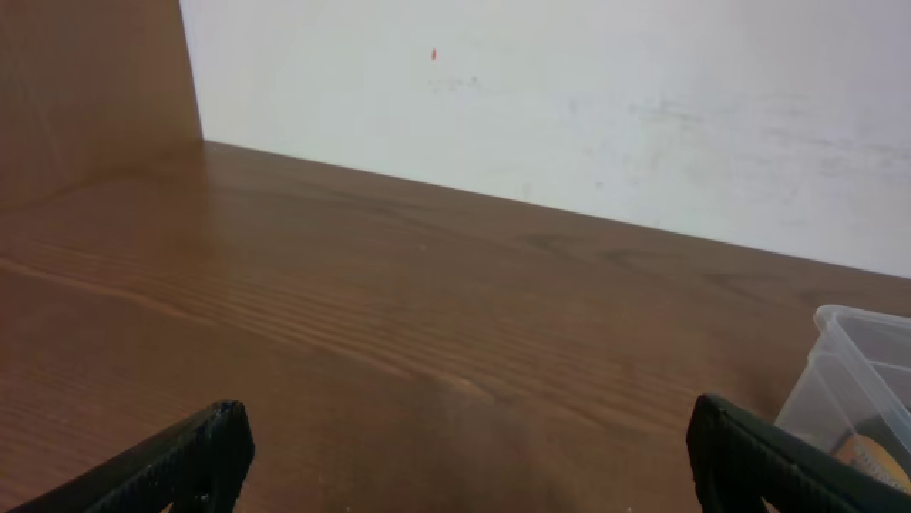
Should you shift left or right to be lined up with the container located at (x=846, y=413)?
right

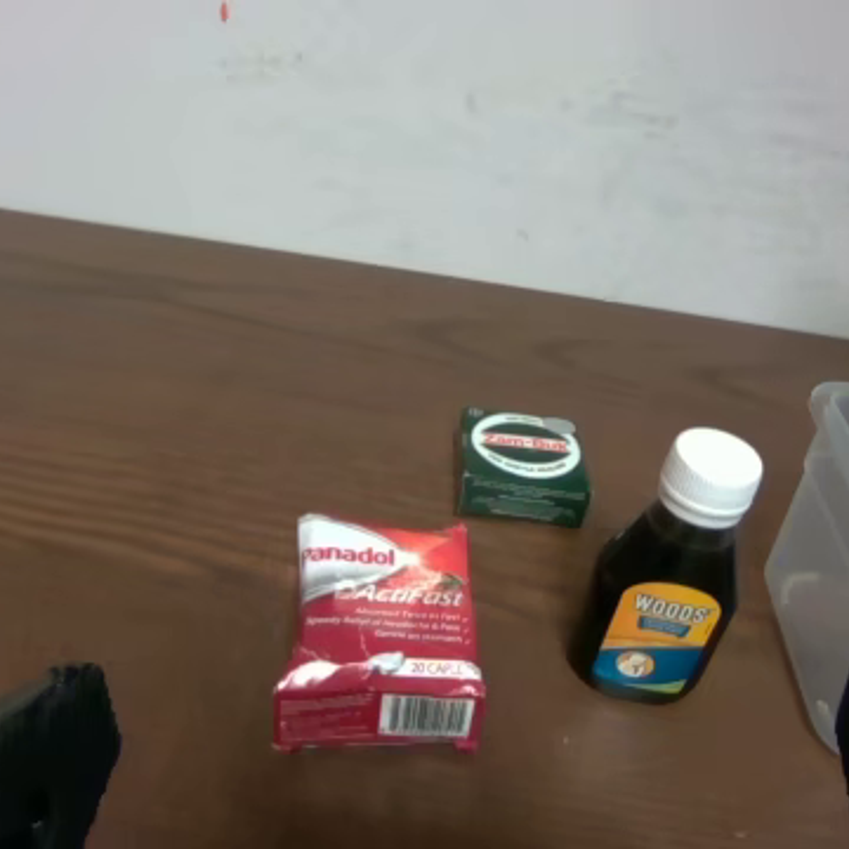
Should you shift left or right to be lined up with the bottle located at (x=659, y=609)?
right

